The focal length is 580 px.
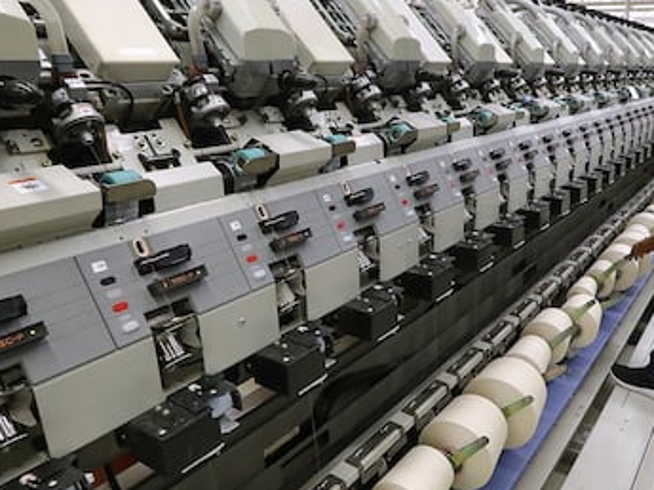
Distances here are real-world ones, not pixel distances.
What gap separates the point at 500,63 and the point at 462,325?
1631 millimetres

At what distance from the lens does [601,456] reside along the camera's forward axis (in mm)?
2399

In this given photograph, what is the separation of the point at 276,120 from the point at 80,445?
1397 millimetres

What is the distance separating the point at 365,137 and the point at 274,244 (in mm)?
812

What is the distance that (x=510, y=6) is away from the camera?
186 inches

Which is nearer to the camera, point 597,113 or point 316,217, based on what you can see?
point 316,217

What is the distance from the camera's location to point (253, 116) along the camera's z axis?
231cm

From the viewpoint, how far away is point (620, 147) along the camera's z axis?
5395mm

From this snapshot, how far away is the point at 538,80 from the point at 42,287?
411 centimetres

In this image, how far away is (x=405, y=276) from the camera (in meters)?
2.45

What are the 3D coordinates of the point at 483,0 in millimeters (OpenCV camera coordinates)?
(1142, -1769, 4179)

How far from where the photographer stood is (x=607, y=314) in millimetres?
3581

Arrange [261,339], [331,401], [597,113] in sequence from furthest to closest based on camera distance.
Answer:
1. [597,113]
2. [331,401]
3. [261,339]

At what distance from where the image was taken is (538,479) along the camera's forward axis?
7.52 ft

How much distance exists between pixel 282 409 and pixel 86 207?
918mm

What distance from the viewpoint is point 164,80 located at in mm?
1813

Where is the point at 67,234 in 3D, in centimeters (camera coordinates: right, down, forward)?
(-66, -3, 153)

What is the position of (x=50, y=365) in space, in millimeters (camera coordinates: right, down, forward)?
(-626, 275, 1366)

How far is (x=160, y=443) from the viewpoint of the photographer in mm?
1414

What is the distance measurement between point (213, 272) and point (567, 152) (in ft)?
10.6

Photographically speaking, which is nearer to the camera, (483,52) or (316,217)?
(316,217)

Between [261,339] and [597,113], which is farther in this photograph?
[597,113]

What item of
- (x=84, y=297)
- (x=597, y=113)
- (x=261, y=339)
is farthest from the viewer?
(x=597, y=113)
